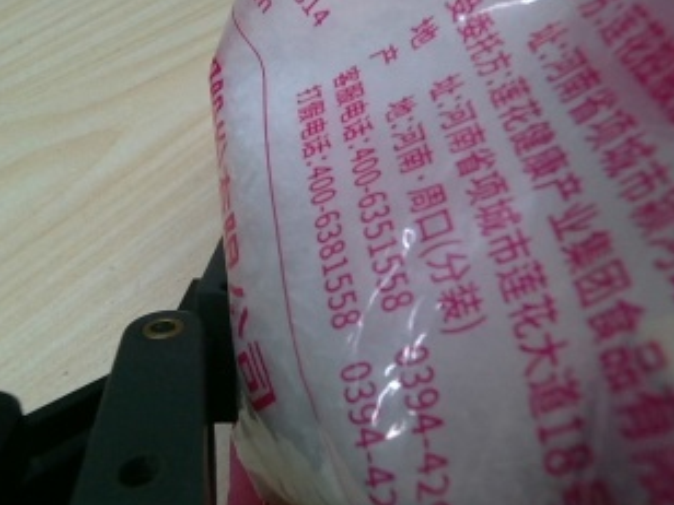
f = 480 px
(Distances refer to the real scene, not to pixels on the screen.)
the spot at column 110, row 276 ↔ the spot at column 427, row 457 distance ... 9 centimeters
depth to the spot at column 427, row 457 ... 5 centimeters
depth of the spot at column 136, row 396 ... 6 centimeters
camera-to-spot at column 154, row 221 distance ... 13 centimeters
